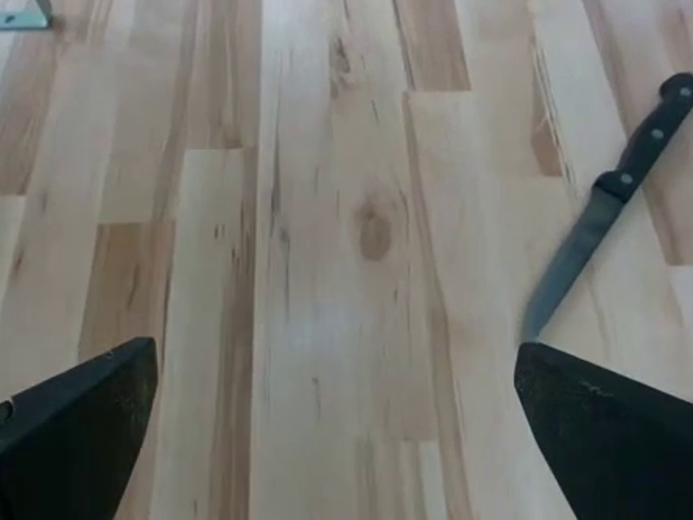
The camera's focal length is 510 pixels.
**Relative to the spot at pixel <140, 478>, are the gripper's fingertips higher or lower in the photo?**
Higher.

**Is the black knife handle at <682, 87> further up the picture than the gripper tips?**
Yes.

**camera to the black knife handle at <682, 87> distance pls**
Approximately 0.30 m.

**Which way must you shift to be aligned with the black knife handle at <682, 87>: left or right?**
Right.

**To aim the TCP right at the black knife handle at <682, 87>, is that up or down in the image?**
Up.

